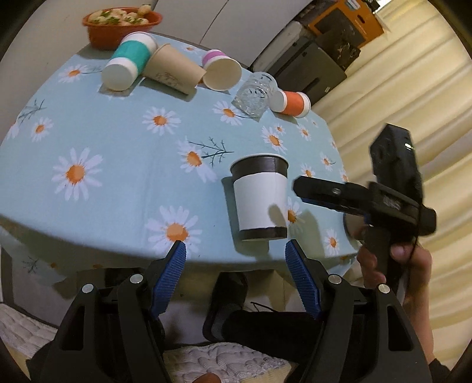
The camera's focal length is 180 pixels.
> Switching this landscape shot to portrait by rotating it 90 degrees to the right, is the brown cup located at 168,67 above or below the black-and-white paper cup located at 259,176?
above
> If things can only be pushed leftward in the camera's view, which of the black-and-white paper cup located at 259,176 or the brown cup located at 168,67 should be pushed to widen the gap between them?
the brown cup
